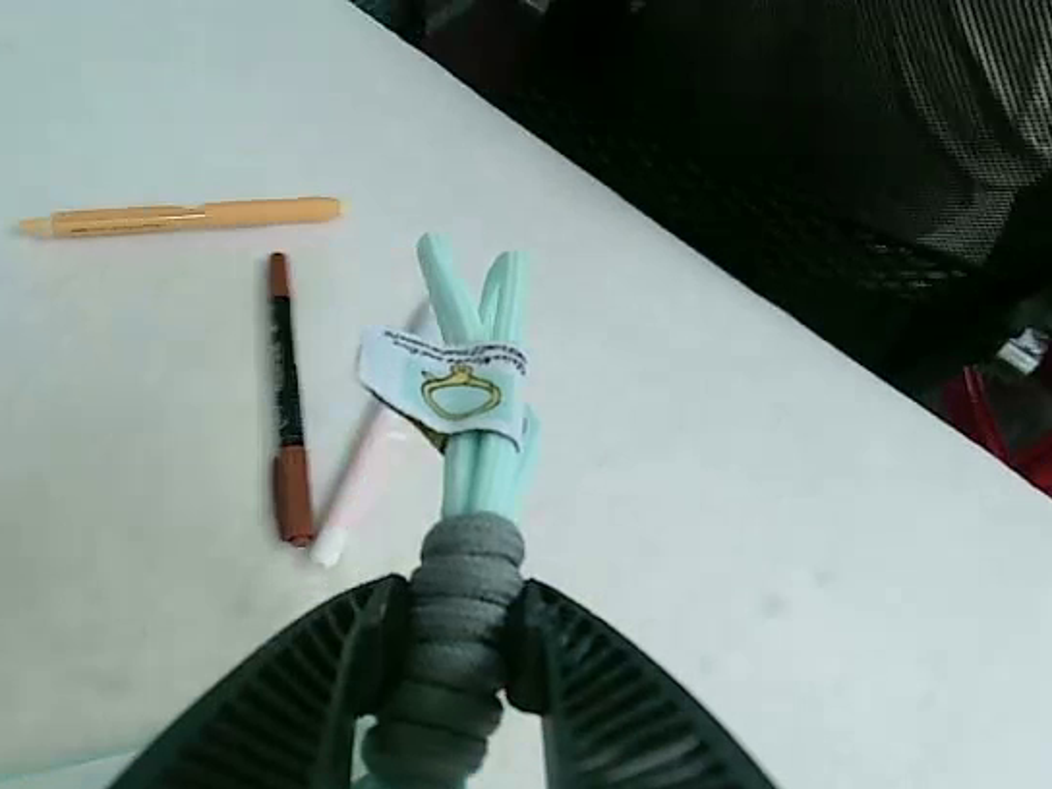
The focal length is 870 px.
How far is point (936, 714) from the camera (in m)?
0.377
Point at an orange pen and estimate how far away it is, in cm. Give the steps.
Pixel: (184, 215)
Opposite edges: (20, 226), (342, 209)
Span in the image = sqrt((342 - 20)**2 + (226 - 209)**2) = 322 px
Actual span ~ 13.8 cm
Depth = focal length * actual span / span in the image = 870 * 13.8 / 322 = 37.3 cm
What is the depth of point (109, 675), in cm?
30.9
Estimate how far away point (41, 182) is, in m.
0.388
